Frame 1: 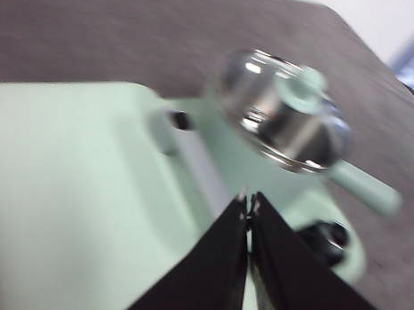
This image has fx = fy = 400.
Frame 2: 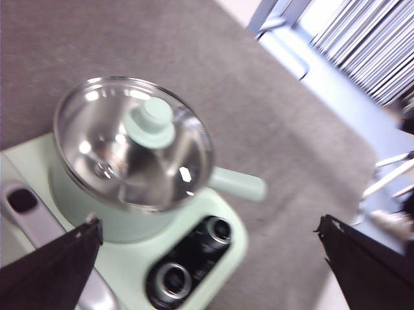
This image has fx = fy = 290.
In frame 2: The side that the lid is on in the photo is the left.
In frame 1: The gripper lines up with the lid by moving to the right.
